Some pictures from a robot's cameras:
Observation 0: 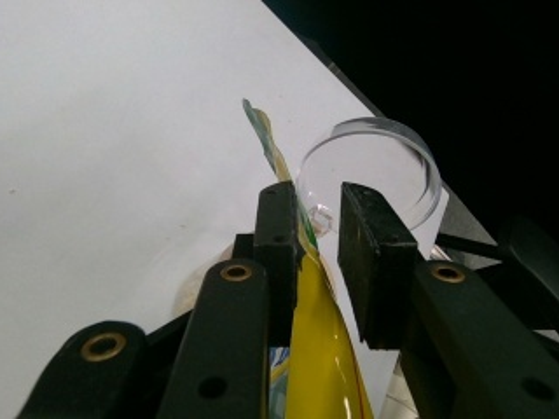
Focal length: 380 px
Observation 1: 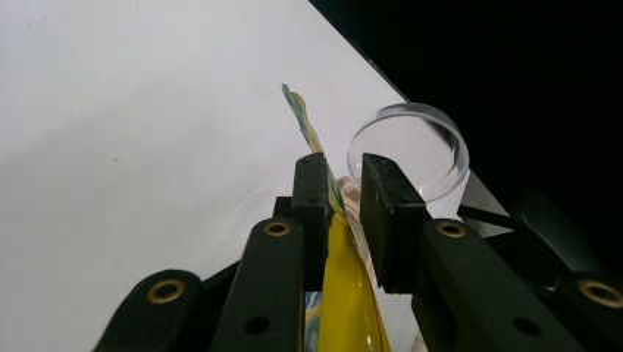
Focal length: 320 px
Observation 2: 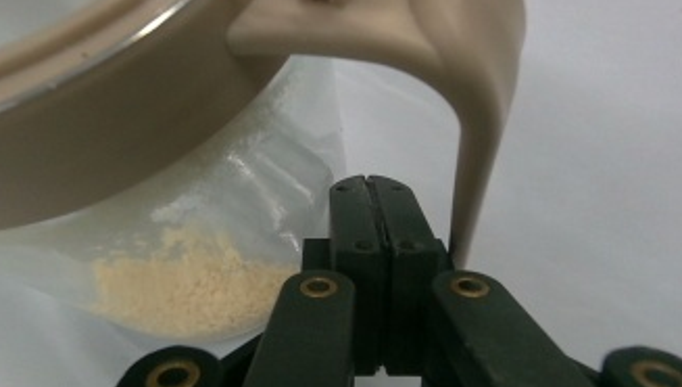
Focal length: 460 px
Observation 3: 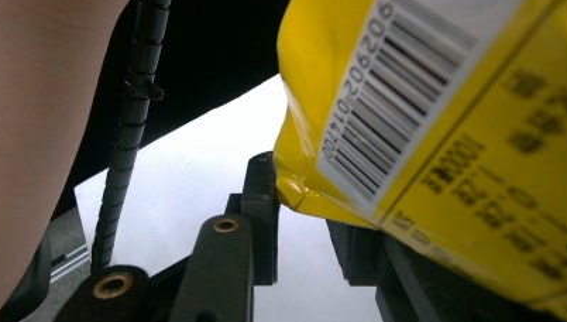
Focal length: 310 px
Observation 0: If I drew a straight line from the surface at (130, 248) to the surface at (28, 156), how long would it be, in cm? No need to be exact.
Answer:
Looks like 9 cm.
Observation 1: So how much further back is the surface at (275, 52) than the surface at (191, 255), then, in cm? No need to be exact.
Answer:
13 cm more distance.
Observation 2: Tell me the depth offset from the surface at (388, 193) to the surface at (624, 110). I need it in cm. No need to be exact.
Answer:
4 cm behind.
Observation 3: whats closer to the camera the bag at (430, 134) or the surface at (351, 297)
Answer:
Should be the bag at (430, 134).
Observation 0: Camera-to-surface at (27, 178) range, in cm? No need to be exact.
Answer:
Around 26 cm.
